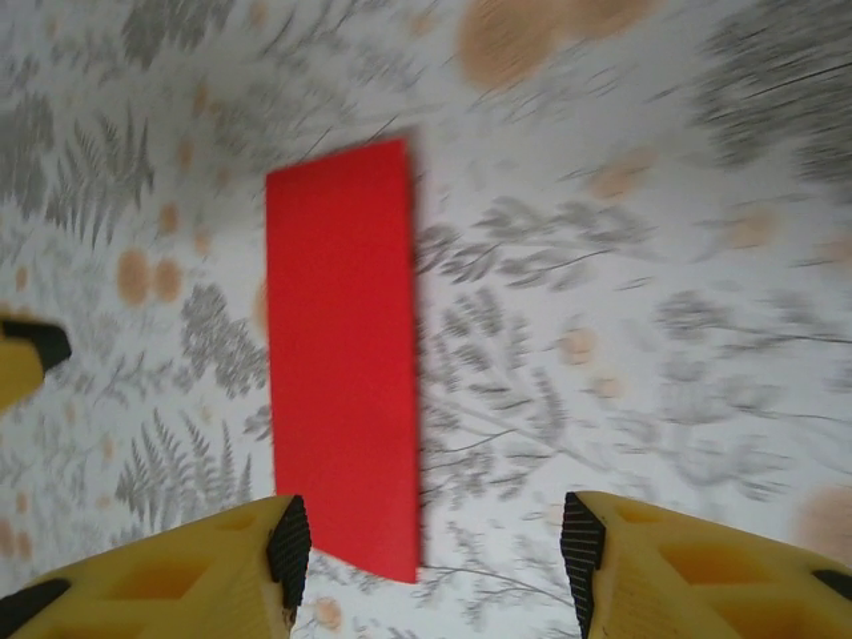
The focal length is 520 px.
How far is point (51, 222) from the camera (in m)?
0.417
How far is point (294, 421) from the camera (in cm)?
27.8
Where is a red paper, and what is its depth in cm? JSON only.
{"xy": [338, 209], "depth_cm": 25.0}
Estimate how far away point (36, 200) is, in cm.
43.0
